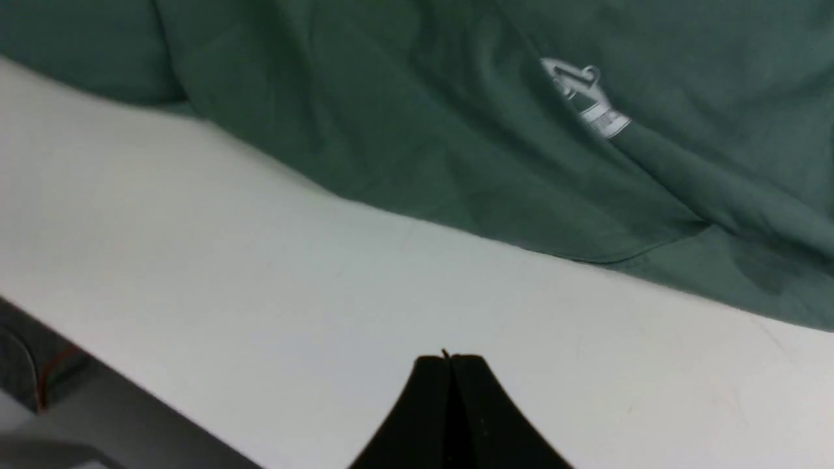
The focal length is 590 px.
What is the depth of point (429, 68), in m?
0.314
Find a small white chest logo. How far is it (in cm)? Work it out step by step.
Position in the image: (575, 80)
Edges: (563, 61), (620, 130)
Apparent size = sqrt((620 - 563)^2 + (130 - 61)^2) = 89 px
Actual size ≈ 4.6 cm
Depth = focal length * actual size / apparent size = 590 * 4.6 / 89 = 30.5 cm
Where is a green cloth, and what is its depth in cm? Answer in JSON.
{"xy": [627, 155], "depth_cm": 29.6}
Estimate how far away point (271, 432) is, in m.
0.330
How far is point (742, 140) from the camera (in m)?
0.291
